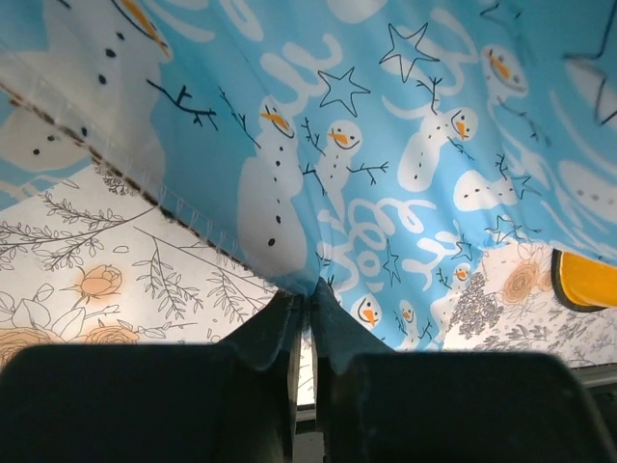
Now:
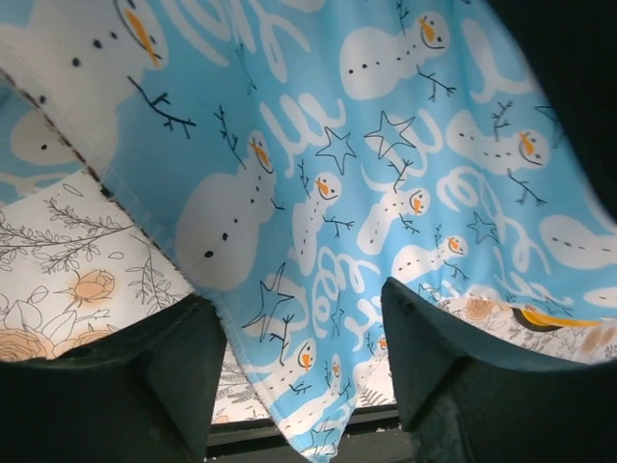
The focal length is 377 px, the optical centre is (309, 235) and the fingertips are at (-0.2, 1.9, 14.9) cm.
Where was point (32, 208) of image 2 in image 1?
[27, 205]
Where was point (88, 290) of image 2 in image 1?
[95, 286]
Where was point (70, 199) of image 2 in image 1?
[67, 192]
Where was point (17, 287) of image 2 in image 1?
[21, 286]
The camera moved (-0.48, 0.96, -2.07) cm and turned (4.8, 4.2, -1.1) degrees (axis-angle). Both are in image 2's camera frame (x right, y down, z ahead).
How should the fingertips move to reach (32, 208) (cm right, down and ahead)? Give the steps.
In image 1: (27, 205)
Lens distortion: small
With the camera's turn undone = (27, 205) rotated by (-4.8, -4.2, 1.1) degrees = (-17, 230)
Shift in x = -17 - 32 = -49 px
Pixels from centre = -17 - 309 = -326 px
Depth = (focal length × move right - pixels from centre × move ahead) / shift = (377 × (-0.48) - (-326) × (-2.07)) / (-49) = (-180.96 - 674.82) / (-49) = -855.78 / (-49) = 17.5 cm
Right of the camera ≈ -13.1 cm
Down from the camera ≈ -1.2 cm
From the fingertips = (right, down, depth) - fingertips = (-13.1, -1.2, 17.5) - (-0.2, 1.9, 14.9) = (-12.9, -3.1, 2.6) cm
Between the fingers? no
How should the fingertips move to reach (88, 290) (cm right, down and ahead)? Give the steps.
In image 1: (95, 286)
Lens distortion: small
With the camera's turn undone = (95, 286) rotated by (-4.8, -4.2, 1.1) degrees = (52, 317)
Shift in x = 52 - 88 = -36 px
Pixels from centre = 52 - 309 = -257 px
Depth = (focal length × move right - pixels from centre × move ahead) / shift = (377 × (-0.48) - (-257) × (-2.07)) / (-36) = (-180.96 - 531.99) / (-36) = -712.95 / (-36) = 19.8 cm
Right of the camera ≈ -11.8 cm
Down from the camera ≈ 3.0 cm
From the fingertips = (right, down, depth) - fingertips = (-11.8, 3.0, 19.8) - (-0.2, 1.9, 14.9) = (-11.6, 1.1, 4.9) cm
Between the fingers? no
